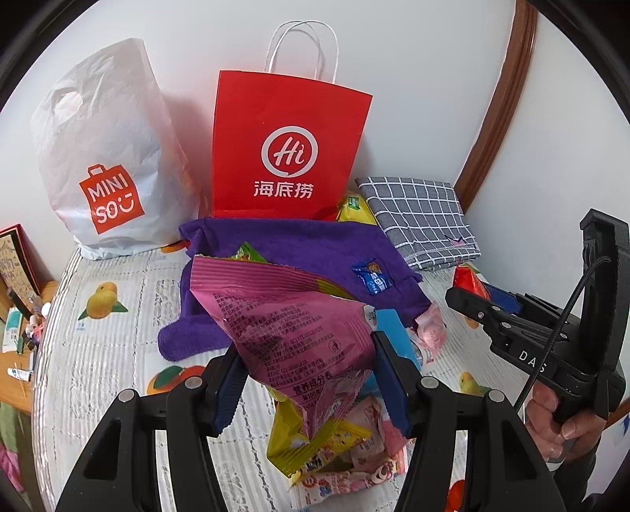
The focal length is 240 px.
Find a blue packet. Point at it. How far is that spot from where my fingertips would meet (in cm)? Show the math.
Where the fingertips would meet: pixel (310, 336), depth ≈ 13.1 cm
Blue packet: pixel (370, 272), depth ≈ 37.9 cm
Forward = object depth - fingertip depth = 37.9 - 13.1 = 24.8 cm
Right of the fingertips ≈ 9.6 cm
Down from the fingertips ≈ -3.6 cm
Straight-line distance = sqrt(forward^2 + right^2 + down^2) = sqrt(24.8^2 + 9.6^2 + (-3.6)^2) = 26.8 cm
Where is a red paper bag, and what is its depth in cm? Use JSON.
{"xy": [285, 136], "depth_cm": 30.5}
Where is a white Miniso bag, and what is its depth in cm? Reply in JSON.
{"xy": [114, 171], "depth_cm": 21.3}
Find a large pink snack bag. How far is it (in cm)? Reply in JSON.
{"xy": [302, 342], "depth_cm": 9.3}
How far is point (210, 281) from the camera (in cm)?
9.8
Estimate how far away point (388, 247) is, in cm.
42.4
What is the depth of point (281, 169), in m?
0.344
